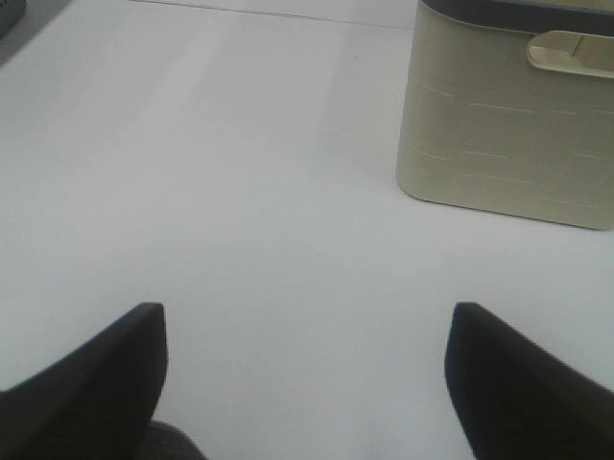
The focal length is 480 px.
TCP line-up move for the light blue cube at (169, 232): not found
the beige bin at (499, 125) forward separation from the jaw tips along the approach axis: 0.265 m
